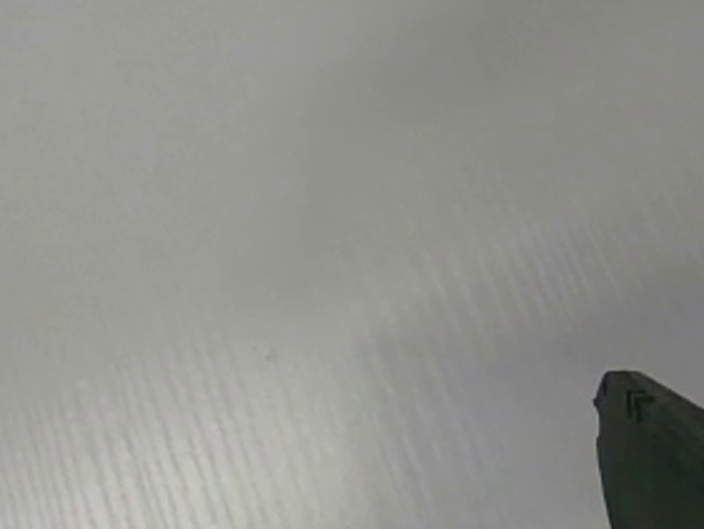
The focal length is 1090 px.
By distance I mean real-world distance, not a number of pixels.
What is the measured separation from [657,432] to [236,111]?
17.5 cm

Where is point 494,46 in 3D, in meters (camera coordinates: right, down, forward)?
(0.034, -0.053, 0.265)

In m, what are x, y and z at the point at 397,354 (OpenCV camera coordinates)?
(0.010, 0.021, 0.261)

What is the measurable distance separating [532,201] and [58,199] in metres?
0.122

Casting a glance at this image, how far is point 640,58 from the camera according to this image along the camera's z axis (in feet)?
0.847

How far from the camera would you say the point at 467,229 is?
26.1 cm

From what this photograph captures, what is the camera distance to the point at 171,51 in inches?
11.08

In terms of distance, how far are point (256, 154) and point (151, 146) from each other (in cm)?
2.9

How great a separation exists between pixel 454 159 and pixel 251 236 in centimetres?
5.4

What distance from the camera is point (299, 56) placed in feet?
0.900

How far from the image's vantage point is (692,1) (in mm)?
257

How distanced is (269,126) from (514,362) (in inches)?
3.32

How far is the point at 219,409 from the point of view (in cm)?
26.8

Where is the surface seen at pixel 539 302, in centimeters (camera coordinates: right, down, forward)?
(4.3, 0.9, 25.5)

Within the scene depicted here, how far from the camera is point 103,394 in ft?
0.898

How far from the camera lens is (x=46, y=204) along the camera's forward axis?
0.929 feet

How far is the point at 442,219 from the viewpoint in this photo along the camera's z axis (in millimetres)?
262

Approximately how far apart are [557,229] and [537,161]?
0.055ft
